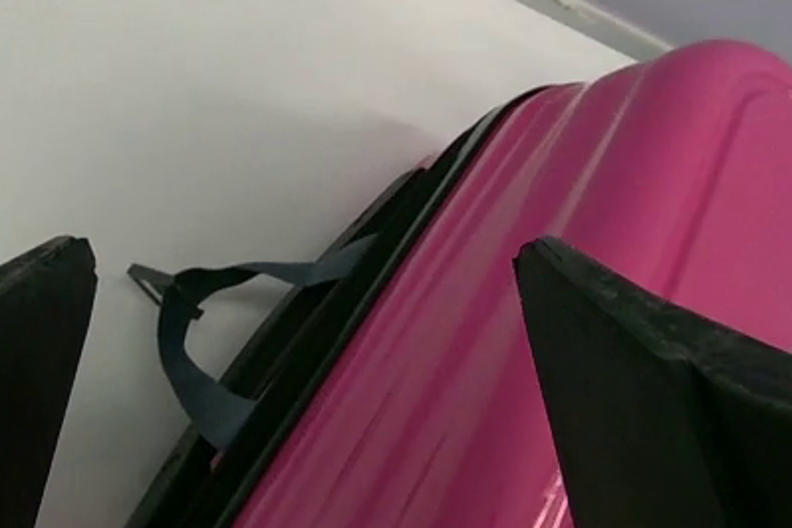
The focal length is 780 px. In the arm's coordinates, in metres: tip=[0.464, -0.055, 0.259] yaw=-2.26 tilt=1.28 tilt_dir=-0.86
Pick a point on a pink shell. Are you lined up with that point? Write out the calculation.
Pink shell: at (489, 356)
Spot straight below the gripper: (63, 352)
Error right in the image ≈ 0.072 m
Error up in the image ≈ -0.016 m
Image right, in the arm's axes = (cos(yaw), sin(yaw)) = (cos(-2.26), sin(-2.26)) = (-0.636, -0.772)
Image up, in the arm's axes = (-sin(yaw), cos(yaw)) = (0.772, -0.636)
Move = error right · image right + error up · image up = 0.072 · (-0.636, -0.772) + (-0.016) · (0.772, -0.636) = (-0.058, -0.045) m
Goal = tip + move = (0.464, -0.055) + (-0.058, -0.045) = (0.406, -0.100) m
Length of the move = √((-0.058)² + (-0.045)²) = 0.073 m
Lined up (within 0.02 m)? 0.073 ≥ 0.02, so no
